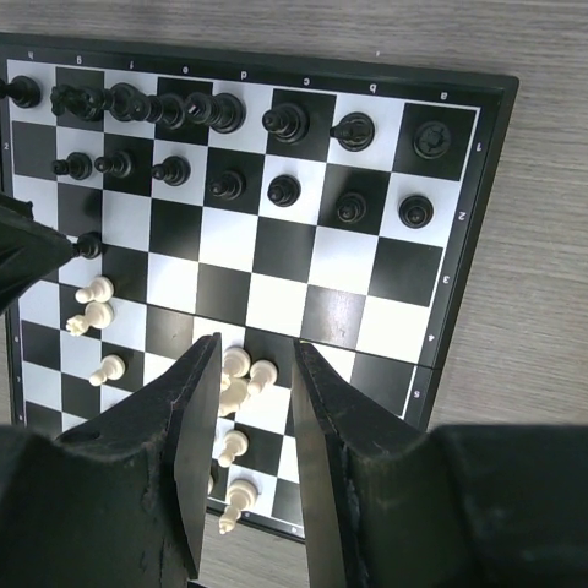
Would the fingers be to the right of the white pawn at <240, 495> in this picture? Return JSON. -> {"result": true}
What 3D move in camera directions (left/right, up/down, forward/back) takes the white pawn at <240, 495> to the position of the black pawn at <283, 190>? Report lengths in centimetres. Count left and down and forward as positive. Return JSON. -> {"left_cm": -2.4, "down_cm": -17.7, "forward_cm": -6.5}
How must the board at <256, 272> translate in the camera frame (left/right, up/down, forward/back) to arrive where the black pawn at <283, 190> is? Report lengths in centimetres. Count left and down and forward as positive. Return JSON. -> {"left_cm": -1.4, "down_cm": -3.9, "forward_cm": -2.8}
